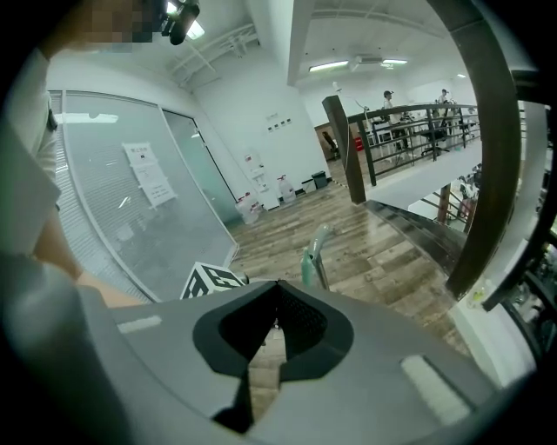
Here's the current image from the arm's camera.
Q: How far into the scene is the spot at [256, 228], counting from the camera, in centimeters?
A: About 226.8 centimeters.
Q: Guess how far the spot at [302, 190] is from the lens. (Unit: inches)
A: Roughly 109.8 inches from the viewpoint.
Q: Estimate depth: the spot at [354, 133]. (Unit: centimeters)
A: Close to 421.1 centimeters.
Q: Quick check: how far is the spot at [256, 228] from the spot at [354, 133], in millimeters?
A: That's roughly 5204 millimeters.
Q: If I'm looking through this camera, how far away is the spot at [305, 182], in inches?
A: Maybe 104.7 inches.
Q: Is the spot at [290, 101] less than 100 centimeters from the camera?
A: no
